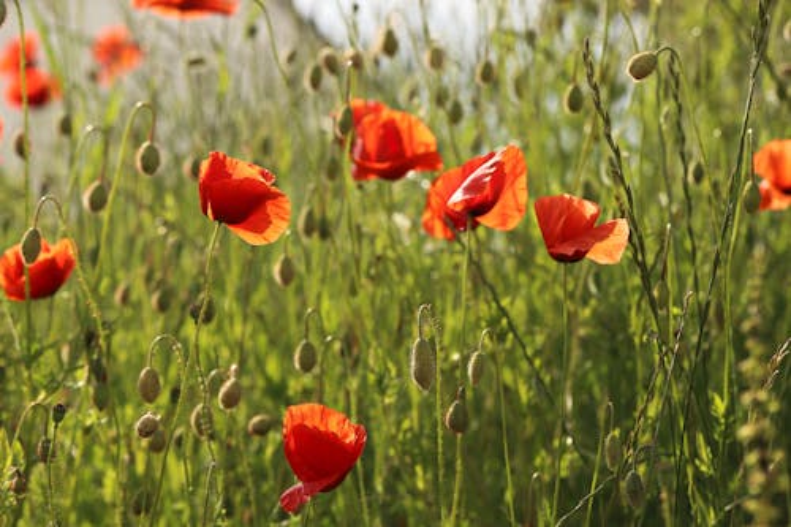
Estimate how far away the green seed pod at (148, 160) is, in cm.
153.4
